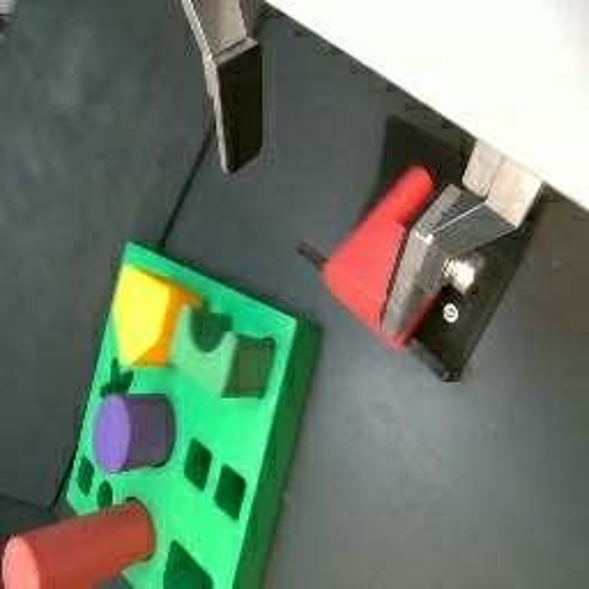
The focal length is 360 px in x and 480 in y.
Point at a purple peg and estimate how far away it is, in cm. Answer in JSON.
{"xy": [132, 431], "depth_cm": 29.4}
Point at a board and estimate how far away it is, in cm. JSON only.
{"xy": [268, 472], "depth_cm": 29.7}
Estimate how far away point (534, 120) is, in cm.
5.7
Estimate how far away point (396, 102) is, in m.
0.318
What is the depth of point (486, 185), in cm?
10.2
